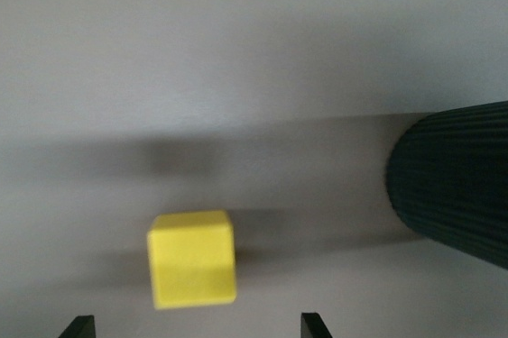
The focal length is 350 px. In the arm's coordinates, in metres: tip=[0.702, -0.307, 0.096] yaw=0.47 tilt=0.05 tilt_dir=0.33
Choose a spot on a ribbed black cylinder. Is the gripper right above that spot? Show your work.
Ribbed black cylinder: pixel (458, 183)
Going straight down, the gripper lands at: (199, 280)
Offset right in the image ≈ 0.145 m
Offset up in the image ≈ 0.059 m
Image right, in the arm's axes = (cos(yaw), sin(yaw)) = (cos(0.47), sin(0.47)) = (0.892, 0.453)
Image up, in the arm's axes = (-sin(yaw), cos(yaw)) = (-0.453, 0.892)
Move = offset right * image right + offset up * image up = 0.145 * (0.892, 0.453) + 0.059 * (-0.453, 0.892) = (0.103, 0.118) m
Target = tip + move = (0.702, -0.307) + (0.103, 0.118) = (0.805, -0.189) m
Distance to move = sqrt(0.103^2 + 0.118^2) = 0.157 m
Lined up (within 0.02 m)? 0.157 >= 0.02, so no
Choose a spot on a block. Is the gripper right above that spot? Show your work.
Block: pixel (192, 259)
Going straight down, the gripper lands at: (199, 280)
Offset right in the image ≈ -0.004 m
Offset up in the image ≈ 0.013 m
Image right, in the arm's axes = (cos(yaw), sin(yaw)) = (cos(0.47), sin(0.47)) = (0.892, 0.453)
Image up, in the arm's axes = (-sin(yaw), cos(yaw)) = (-0.453, 0.892)
Move = offset right * image right + offset up * image up = -0.004 * (0.892, 0.453) + 0.013 * (-0.453, 0.892) = (-0.009, 0.010) m
Target = tip + move = (0.702, -0.307) + (-0.009, 0.010) = (0.693, -0.297) m
Distance to move = sqrt((-0.009)^2 + 0.010^2) = 0.013 m
Lined up (within 0.02 m)? 0.013 < 0.02, so yes
